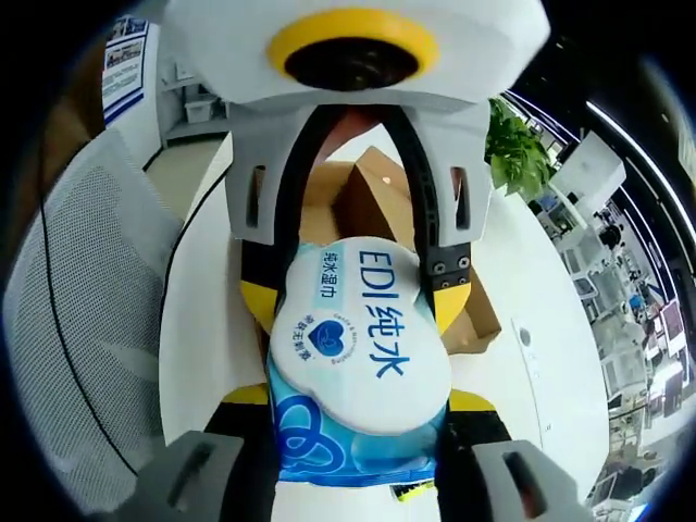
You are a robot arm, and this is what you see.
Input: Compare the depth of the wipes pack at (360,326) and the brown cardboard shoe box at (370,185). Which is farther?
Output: The brown cardboard shoe box is deeper.
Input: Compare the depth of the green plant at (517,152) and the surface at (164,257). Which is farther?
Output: The green plant at (517,152) is deeper.
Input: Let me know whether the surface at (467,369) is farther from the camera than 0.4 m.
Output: No.
